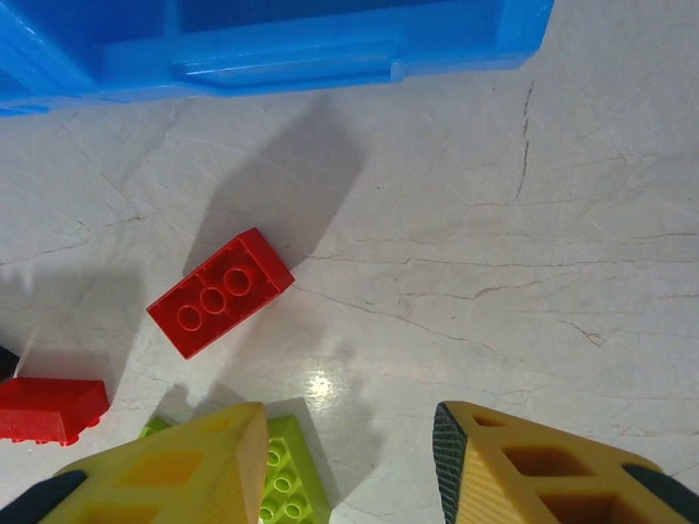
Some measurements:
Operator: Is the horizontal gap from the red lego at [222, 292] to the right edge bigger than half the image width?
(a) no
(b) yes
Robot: b
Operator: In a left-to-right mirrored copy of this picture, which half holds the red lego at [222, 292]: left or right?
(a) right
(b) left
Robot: a
